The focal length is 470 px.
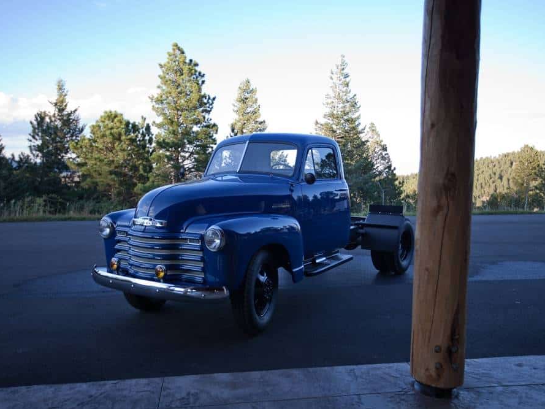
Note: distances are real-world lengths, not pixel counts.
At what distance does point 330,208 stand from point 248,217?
6.49ft

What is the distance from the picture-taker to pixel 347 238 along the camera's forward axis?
7.12 m

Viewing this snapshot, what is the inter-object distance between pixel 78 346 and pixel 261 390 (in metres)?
2.06

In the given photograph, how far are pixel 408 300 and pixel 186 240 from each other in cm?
311

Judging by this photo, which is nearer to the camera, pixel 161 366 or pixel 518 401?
pixel 518 401

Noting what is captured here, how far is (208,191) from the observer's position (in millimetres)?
5024

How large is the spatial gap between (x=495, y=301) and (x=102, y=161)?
39157 millimetres

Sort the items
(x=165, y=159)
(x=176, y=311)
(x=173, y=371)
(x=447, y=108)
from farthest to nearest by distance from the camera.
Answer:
(x=165, y=159) → (x=176, y=311) → (x=173, y=371) → (x=447, y=108)

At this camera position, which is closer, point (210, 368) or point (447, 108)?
point (447, 108)

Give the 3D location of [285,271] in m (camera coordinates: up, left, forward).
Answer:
(-1.22, -0.23, 8.56)

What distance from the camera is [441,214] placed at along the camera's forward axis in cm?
308

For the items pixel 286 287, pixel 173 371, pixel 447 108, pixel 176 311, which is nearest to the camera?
pixel 447 108

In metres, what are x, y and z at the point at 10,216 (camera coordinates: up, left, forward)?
(-0.47, 10.02, 18.06)

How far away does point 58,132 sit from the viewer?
59095mm

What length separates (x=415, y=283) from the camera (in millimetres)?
3240

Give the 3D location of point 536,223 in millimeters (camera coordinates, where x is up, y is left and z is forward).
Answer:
(-702, -9762, 17365)

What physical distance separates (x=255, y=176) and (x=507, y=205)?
33.4 metres

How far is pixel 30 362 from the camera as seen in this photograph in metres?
3.99

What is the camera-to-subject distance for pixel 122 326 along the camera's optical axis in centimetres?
506

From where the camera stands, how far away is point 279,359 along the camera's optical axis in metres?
4.06

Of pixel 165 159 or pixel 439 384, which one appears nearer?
pixel 439 384

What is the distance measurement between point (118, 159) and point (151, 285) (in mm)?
37235

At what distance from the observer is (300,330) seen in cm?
492
